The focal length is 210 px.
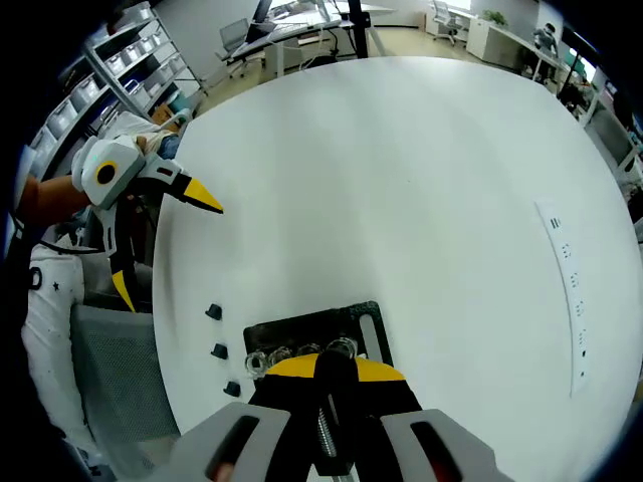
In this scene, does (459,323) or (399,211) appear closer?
(459,323)

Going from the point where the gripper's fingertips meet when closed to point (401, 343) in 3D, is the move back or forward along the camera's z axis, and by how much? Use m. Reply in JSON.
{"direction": "forward", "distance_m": 0.051}

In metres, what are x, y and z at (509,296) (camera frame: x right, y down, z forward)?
(0.190, 0.045, 0.165)

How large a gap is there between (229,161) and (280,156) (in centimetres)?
9.4

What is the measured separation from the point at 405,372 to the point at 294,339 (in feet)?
0.350

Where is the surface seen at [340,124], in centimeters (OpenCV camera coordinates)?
(1.3, -19.0, 26.8)

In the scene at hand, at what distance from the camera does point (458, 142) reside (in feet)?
0.749

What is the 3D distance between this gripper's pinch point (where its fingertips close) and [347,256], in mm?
104

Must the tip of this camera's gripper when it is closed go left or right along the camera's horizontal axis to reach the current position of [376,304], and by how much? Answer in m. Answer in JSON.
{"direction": "right", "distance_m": 0.037}

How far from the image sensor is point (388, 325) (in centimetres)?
18.3

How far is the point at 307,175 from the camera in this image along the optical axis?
0.813ft

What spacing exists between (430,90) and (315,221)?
331mm

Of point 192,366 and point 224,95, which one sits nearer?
point 192,366

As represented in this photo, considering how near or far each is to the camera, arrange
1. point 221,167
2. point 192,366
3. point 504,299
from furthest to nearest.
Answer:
point 221,167 → point 192,366 → point 504,299

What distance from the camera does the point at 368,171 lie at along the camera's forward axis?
23.5 cm

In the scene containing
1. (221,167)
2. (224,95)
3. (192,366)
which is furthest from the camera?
(224,95)

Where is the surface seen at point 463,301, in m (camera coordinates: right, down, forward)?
(0.129, 0.046, 0.176)

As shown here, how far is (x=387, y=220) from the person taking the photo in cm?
21.3

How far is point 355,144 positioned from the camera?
0.251 m

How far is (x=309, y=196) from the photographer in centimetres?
23.8

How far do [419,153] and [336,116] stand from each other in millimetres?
138

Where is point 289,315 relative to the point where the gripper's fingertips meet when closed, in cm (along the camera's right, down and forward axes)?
(-4.5, -0.1, 7.7)

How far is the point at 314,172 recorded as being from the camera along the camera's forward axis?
24.7 centimetres

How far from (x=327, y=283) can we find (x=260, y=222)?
4.28 inches

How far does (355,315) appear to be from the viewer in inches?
7.41

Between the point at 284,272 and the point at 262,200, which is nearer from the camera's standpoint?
the point at 284,272

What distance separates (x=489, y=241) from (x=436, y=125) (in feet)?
0.610
